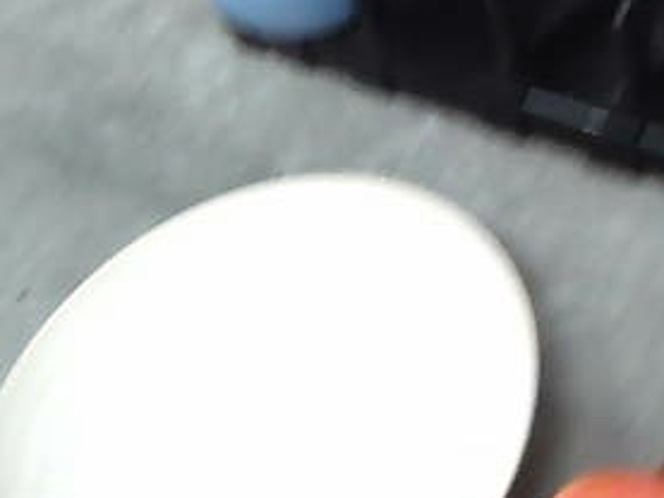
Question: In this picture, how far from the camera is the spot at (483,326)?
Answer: 36.4 centimeters.

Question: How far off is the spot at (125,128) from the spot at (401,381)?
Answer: 21.6 centimeters.

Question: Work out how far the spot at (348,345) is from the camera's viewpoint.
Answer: 39.7 centimeters.

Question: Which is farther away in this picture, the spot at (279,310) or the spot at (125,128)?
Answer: The spot at (125,128).

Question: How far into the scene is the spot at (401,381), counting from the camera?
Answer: 37.7 centimeters.

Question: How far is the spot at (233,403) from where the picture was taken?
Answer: 40.2 centimeters.

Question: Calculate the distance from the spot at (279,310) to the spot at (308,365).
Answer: 3.0 centimeters.

